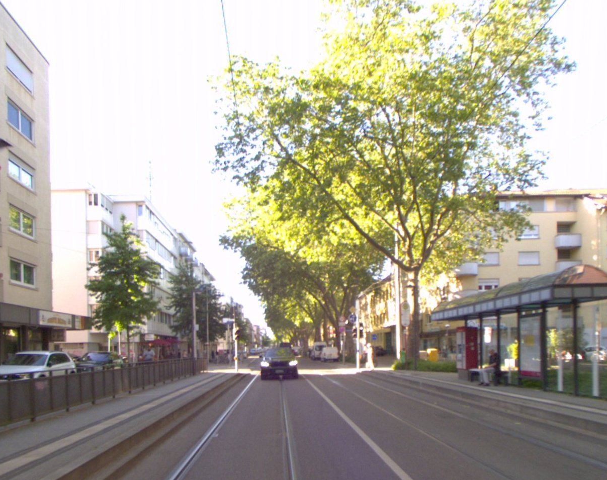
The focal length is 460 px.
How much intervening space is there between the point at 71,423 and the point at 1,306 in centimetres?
1332

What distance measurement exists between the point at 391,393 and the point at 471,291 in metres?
32.7

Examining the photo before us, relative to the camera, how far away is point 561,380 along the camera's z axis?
11494mm

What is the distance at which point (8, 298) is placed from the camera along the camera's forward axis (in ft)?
72.0

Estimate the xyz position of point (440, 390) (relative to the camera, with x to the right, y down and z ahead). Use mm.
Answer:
(4212, 4595, 13752)

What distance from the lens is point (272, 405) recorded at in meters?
12.7

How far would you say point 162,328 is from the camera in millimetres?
51108

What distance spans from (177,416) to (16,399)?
119 inches

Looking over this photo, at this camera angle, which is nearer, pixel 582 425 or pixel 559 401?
pixel 582 425

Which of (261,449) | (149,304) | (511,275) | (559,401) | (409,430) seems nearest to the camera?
(261,449)

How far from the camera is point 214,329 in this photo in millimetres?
57163

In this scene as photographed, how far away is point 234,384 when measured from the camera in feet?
63.2

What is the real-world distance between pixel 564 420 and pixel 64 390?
9848 millimetres

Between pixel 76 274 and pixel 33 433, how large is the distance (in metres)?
39.2

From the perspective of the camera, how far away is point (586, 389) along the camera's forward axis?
1141cm

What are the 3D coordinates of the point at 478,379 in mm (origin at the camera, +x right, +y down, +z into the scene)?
(6227, 4969, 16079)

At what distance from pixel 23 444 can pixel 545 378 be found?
1234 centimetres

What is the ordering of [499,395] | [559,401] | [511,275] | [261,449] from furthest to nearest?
[511,275], [499,395], [559,401], [261,449]

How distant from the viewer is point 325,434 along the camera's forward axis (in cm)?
825

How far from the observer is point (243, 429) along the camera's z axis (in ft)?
29.0

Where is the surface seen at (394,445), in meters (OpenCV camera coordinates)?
(1.54, 3.45, 7.32)

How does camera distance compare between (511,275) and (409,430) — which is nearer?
(409,430)

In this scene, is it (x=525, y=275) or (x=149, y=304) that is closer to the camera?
(x=149, y=304)
